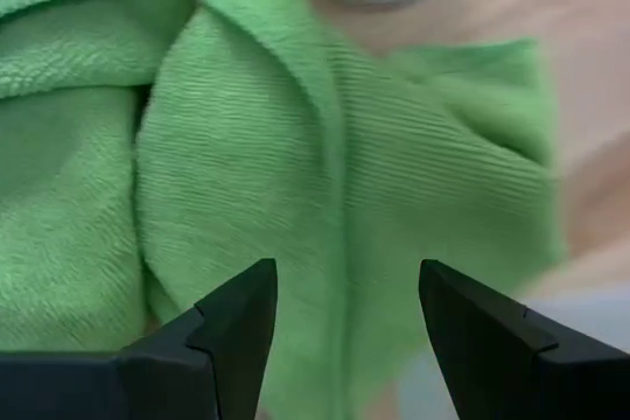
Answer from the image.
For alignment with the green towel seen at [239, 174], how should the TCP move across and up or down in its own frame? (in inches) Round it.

Left by 1 in, then up by 1 in.

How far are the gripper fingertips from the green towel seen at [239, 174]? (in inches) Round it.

2 in.

